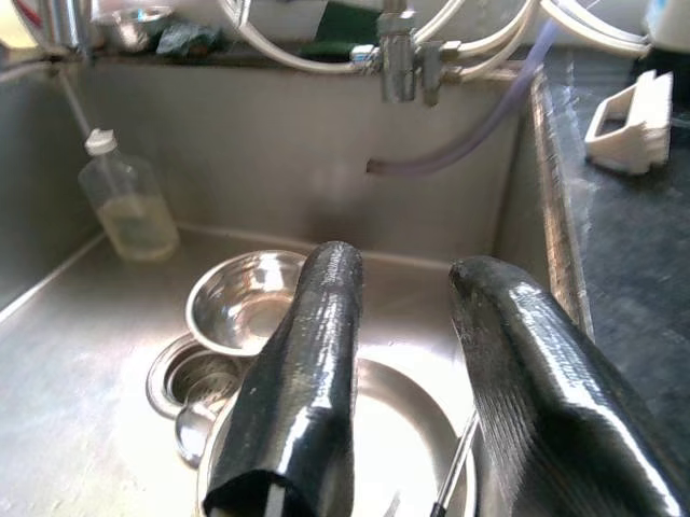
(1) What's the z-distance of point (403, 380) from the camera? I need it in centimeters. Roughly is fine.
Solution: 37 centimeters.
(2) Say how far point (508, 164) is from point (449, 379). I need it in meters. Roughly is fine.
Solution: 0.20 meters.
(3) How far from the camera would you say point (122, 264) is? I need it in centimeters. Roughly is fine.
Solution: 56 centimeters.
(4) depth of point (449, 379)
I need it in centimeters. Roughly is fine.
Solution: 39 centimeters.
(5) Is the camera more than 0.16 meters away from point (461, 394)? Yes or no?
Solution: Yes.
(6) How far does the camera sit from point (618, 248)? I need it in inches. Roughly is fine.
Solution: 7 inches.
